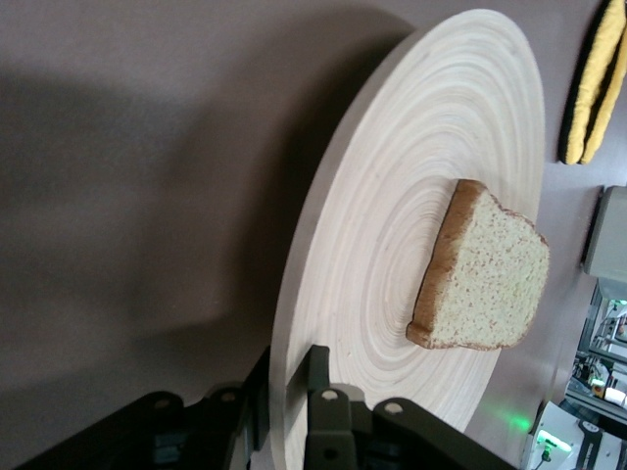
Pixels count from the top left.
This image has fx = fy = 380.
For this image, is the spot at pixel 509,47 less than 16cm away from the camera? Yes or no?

No

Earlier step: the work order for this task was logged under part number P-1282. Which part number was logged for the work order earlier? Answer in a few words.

P-1282

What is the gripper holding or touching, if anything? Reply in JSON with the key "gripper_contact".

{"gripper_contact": "the rim of a round, pale plate with a ring pattern"}

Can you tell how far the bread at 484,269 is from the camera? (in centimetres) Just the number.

28.4

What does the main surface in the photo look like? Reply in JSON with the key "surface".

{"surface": "plain, smooth greyish-brown surface"}

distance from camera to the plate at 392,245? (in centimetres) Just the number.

22.1

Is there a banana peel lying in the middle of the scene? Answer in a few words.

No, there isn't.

